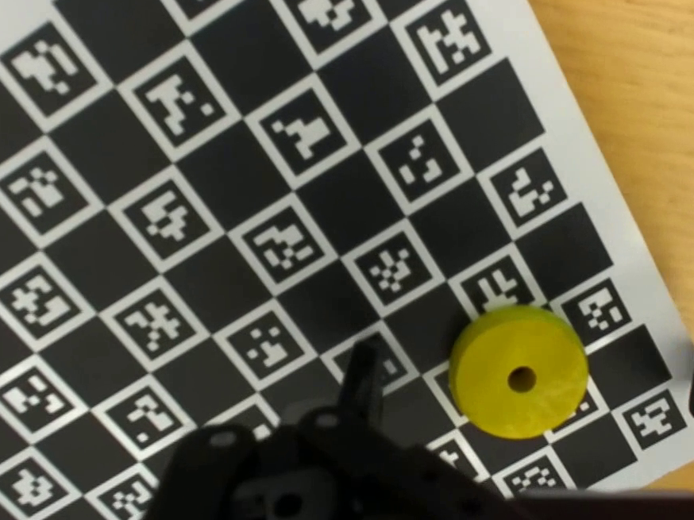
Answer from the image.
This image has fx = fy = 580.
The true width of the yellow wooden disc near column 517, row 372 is 1.4 inches.
